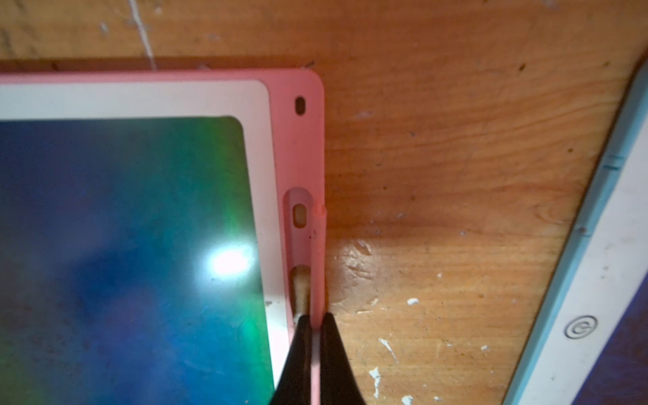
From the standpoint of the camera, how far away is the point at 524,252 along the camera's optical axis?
0.088 m

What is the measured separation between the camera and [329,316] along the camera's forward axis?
9.1 cm

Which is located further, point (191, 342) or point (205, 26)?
point (191, 342)

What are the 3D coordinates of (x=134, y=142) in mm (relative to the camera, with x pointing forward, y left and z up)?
(71, 58, 16)

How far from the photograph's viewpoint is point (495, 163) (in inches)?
3.00

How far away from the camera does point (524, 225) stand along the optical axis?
0.084m

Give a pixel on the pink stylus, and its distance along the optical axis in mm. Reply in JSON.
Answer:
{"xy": [318, 242], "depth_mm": 84}

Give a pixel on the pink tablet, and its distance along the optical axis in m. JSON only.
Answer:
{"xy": [297, 147], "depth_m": 0.073}

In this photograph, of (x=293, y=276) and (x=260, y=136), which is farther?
(x=293, y=276)

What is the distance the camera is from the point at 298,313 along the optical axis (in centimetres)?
9.9

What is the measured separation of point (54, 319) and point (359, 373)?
0.457ft

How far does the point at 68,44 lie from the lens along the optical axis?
0.065 meters

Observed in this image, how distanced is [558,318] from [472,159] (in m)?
0.080

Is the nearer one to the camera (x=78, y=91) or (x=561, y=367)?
(x=78, y=91)

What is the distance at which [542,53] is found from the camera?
65mm

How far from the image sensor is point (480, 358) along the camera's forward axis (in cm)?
11.0

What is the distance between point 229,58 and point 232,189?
0.122 feet

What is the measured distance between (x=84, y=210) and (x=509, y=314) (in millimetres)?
172

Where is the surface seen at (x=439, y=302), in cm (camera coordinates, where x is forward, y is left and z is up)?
(9.8, -5.2, -4.2)
